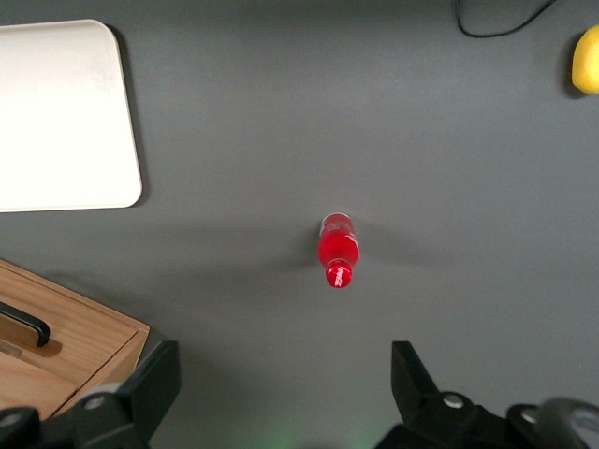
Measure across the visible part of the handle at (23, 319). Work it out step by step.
Actual size ~ 7.7 cm
Opposite edges: (6, 304), (48, 340)
Size in the image = sqrt((48 - 6)**2 + (340 - 304)**2) = 55 px
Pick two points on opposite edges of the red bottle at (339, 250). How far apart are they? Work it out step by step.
Actual size ~ 4.9 cm
Opposite edges: (318, 250), (358, 250)
Size in the image = 358 - 318 = 40 px
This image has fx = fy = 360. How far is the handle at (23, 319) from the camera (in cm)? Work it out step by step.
Depth = focal length * actual size / size in the image = 360 * 7.7 / 55 = 50.4 cm
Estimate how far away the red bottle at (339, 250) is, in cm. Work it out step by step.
Depth = focal length * actual size / size in the image = 360 * 4.9 / 40 = 44.1 cm
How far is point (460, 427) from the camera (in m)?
0.085
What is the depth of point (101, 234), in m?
0.594
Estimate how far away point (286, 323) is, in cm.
61.5
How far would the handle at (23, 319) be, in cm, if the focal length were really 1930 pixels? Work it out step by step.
Depth = focal length * actual size / size in the image = 1930 * 7.7 / 55 = 270.2 cm
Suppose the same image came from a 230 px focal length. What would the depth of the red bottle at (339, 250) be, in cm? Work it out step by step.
Depth = focal length * actual size / size in the image = 230 * 4.9 / 40 = 28.2 cm
